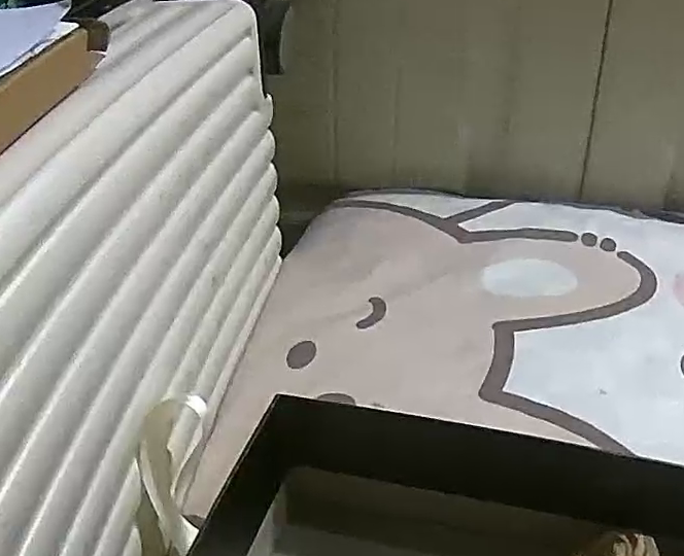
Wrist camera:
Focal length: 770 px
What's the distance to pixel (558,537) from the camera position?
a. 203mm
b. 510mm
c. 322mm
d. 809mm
c. 322mm
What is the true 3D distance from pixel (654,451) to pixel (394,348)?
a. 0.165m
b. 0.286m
a. 0.165m
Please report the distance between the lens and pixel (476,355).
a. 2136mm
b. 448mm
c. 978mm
b. 448mm
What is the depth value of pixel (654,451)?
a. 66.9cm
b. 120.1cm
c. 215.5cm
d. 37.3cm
d. 37.3cm
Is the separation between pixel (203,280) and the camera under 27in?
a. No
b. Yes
b. Yes
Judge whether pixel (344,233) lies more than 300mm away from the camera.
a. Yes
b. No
a. Yes
